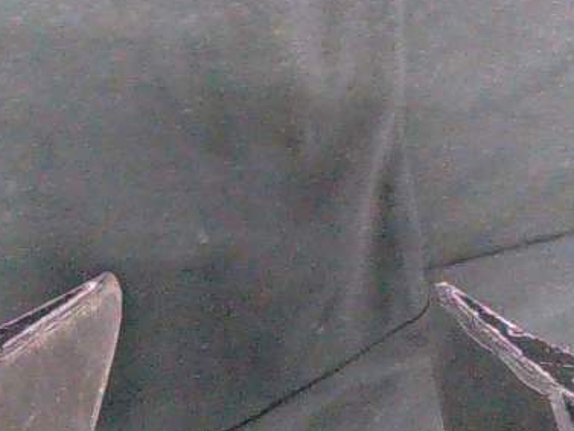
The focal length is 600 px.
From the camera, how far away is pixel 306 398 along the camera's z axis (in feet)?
0.614

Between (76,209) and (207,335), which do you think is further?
(207,335)

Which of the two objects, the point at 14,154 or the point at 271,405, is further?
the point at 271,405

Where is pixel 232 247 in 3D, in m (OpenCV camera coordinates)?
(-0.015, 0.009, 0.167)

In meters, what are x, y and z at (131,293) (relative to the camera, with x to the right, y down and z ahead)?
(-0.042, 0.021, 0.160)

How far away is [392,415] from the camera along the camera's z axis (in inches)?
7.90

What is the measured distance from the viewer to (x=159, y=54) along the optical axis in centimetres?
14.9

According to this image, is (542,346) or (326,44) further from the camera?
(326,44)

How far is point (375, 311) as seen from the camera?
0.189 m

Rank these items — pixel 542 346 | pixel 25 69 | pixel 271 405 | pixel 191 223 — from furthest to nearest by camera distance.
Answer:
1. pixel 271 405
2. pixel 191 223
3. pixel 25 69
4. pixel 542 346

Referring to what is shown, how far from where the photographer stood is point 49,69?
0.141 metres

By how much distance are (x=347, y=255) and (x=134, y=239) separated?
0.208 ft

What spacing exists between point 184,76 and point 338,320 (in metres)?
0.086

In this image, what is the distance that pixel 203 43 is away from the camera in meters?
0.152

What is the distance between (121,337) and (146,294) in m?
0.014

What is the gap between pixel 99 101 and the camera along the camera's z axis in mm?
147

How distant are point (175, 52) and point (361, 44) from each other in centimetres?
5.2

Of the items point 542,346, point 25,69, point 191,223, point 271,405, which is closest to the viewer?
point 542,346

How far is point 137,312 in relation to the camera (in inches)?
6.38

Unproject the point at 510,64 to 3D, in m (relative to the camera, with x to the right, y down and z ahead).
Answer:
(0.070, -0.047, 0.185)

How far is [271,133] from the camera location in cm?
16.4

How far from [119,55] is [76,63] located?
10mm

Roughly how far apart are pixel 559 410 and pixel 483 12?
13.6 centimetres
